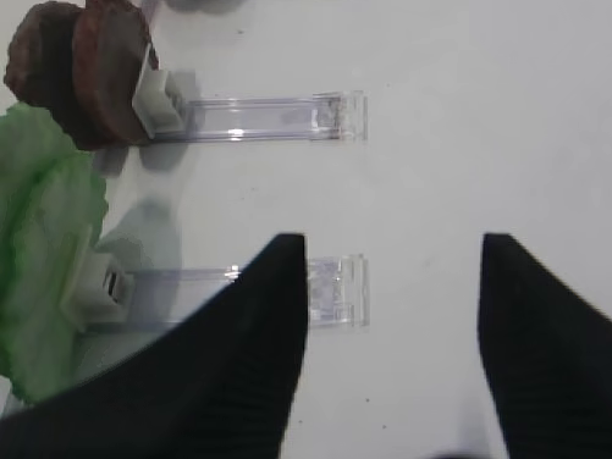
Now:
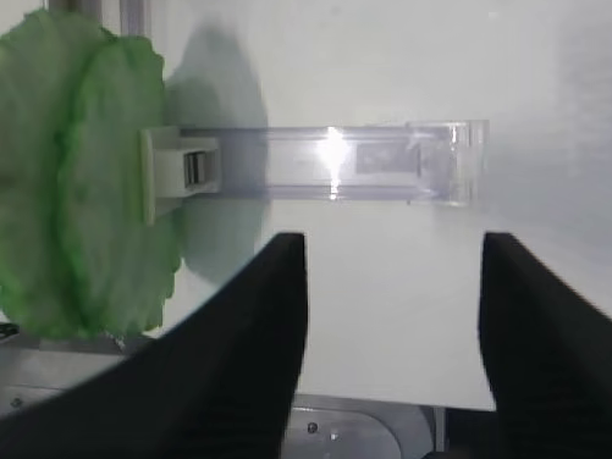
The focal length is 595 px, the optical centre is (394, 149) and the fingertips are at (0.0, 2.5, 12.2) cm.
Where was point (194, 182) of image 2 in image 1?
[108, 294]
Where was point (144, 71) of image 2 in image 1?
[96, 191]
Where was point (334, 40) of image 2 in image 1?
[249, 209]
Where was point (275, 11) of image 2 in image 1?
[206, 191]
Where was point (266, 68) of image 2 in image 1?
[190, 229]
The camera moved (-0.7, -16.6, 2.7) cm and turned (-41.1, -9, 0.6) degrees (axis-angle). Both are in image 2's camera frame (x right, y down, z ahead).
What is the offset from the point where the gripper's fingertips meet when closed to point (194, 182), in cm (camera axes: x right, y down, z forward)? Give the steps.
Match in image 1: (108, 294)
Lens distortion: small
With the camera's turn undone = (108, 294) rotated by (41.1, 9, -0.6) degrees = (198, -153)
Parallax in y = -153 - 182 = -335 px
Pixels from centre = -153 - 149 = -302 px
Depth = (focal length * move down - pixels from centre * move ahead) / parallax = (595 * (-16.6) - (-302) * 2.7) / (-335) = (-9877 - (-815.4)) / (-335) = -9061.6 / (-335) = 27.0 cm
Right of the camera = (x - centre x) * depth / focal length = (194 - 394) * 27.0 / 595 = -9.1 cm
Down from the camera = (y - centre y) * depth / focal length = (182 - 149) * 27.0 / 595 = 1.5 cm
From the fingertips = (right, down, depth) - fingertips = (-9.1, 1.5, 27.0) - (0.0, 2.5, 12.2) = (-9.1, -1.0, 14.8) cm
Would the fingertips close on that exact spot? no
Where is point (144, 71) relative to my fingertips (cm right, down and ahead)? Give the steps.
Match in image 1: (96, 191)
Lens distortion: small
With the camera's turn undone = (96, 191) rotated by (41.1, 9, -0.6) degrees = (152, -282)
Parallax in y = -282 - 71 = -353 px
Pixels from centre = -282 - 149 = -431 px
Depth = (focal length * move down - pixels from centre * move ahead) / parallax = (595 * (-16.6) - (-431) * 2.7) / (-353) = (-9877 - (-1163.7)) / (-353) = -8713.3 / (-353) = 24.7 cm
Right of the camera = (x - centre x) * depth / focal length = (144 - 394) * 24.7 / 595 = -10.4 cm
Down from the camera = (y - centre y) * depth / focal length = (71 - 149) * 24.7 / 595 = -3.2 cm
From the fingertips = (right, down, depth) - fingertips = (-10.4, -3.2, 24.7) - (0.0, 2.5, 12.2) = (-10.4, -5.7, 12.5) cm
Would the fingertips close on that exact spot? no
